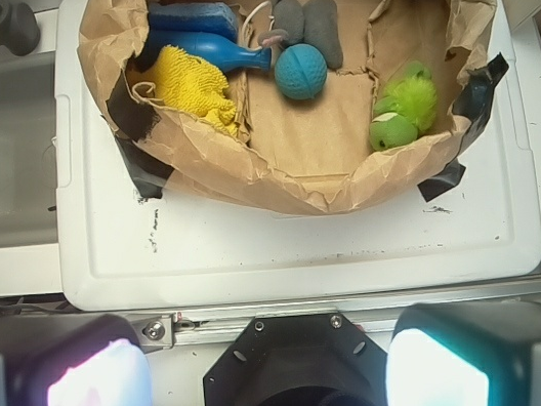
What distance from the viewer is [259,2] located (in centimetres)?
29.0

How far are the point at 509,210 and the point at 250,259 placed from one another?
0.223m

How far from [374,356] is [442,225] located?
4.70 inches

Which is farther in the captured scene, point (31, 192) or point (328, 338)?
point (31, 192)

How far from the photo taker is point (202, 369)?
0.892ft

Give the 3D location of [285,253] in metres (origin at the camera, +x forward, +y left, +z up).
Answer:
(0.276, -0.012, -0.041)

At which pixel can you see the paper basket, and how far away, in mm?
(282,187), 153 mm

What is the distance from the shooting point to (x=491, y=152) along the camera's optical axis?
0.287 m

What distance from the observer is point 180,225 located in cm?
28.0

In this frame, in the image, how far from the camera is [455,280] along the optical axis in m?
0.274

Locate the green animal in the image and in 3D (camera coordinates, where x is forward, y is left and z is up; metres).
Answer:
(405, 110), at (0.246, -0.097, 0.067)

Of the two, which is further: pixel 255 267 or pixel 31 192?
pixel 31 192

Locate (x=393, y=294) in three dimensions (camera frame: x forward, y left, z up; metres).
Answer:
(0.274, -0.101, -0.074)

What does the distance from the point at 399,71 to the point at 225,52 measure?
0.146m

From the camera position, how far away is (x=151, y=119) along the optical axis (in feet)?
0.523

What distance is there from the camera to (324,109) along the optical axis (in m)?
0.285

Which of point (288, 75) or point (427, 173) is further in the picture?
point (288, 75)

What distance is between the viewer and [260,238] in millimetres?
278

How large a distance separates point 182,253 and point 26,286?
0.161 m
